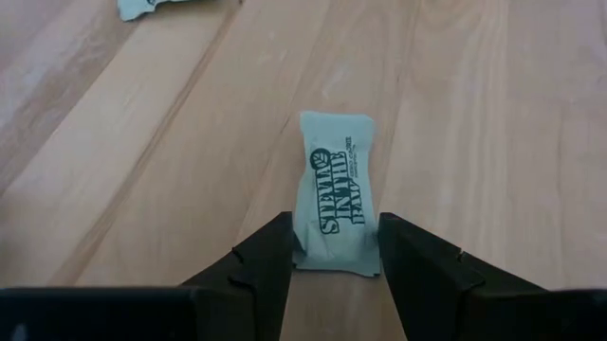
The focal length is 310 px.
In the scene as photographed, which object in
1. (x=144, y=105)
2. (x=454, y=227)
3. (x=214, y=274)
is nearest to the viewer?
(x=214, y=274)

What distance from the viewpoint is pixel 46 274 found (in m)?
0.102

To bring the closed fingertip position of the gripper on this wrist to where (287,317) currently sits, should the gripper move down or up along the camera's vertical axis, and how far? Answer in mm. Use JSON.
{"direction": "down", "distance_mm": 27}

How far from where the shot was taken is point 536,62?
144 millimetres

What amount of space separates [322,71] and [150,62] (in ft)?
0.268

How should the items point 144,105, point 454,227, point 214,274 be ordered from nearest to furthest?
point 214,274 < point 454,227 < point 144,105

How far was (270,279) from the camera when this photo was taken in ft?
0.231

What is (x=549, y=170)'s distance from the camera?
119mm

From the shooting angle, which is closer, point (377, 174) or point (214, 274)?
point (214, 274)

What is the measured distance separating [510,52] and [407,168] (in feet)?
0.284

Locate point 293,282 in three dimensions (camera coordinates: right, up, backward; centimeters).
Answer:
(-0.4, -3.6, -10.1)

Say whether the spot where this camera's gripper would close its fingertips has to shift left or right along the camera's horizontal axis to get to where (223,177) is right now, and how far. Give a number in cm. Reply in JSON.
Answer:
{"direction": "left", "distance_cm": 4.2}

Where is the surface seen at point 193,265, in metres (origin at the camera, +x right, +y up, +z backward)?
(-0.038, -0.032, -0.103)

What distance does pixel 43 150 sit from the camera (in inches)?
4.85

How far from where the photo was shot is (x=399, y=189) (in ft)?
0.378

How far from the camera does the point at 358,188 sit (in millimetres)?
111

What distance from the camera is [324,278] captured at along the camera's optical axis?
102 millimetres

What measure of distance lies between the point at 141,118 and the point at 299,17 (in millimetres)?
92

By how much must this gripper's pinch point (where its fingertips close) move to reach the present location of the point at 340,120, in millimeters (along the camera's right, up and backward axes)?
(3, 39, -12)

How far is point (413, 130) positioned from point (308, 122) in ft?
0.145

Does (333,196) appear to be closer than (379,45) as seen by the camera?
Yes

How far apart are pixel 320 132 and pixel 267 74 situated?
0.043 meters

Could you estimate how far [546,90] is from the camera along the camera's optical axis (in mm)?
136

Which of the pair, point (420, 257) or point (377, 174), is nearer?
point (420, 257)

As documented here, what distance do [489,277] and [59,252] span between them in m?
0.130

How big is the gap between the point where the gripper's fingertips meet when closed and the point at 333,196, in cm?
1.0

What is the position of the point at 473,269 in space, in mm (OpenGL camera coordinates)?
(36, -21, -65)
